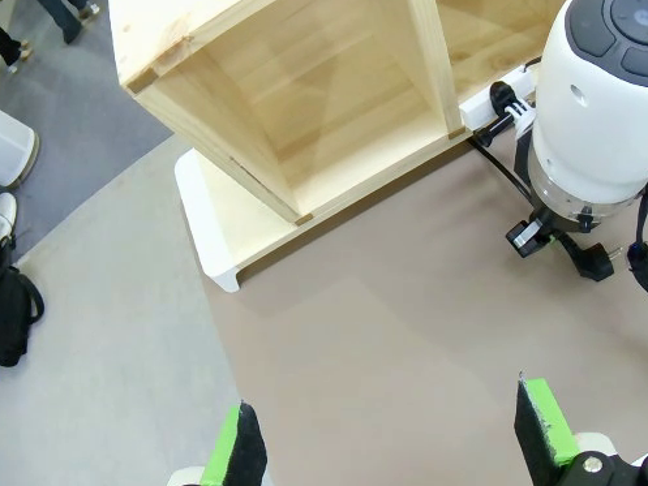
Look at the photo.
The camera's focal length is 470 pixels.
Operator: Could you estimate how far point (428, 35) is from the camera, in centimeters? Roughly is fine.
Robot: 34 cm
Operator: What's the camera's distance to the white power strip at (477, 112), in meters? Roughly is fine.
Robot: 0.48 m
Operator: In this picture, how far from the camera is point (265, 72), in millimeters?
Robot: 546 mm
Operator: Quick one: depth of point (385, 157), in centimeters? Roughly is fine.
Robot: 50 cm
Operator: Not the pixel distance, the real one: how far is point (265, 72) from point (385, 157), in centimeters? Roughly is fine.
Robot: 19 cm
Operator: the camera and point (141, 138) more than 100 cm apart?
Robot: yep
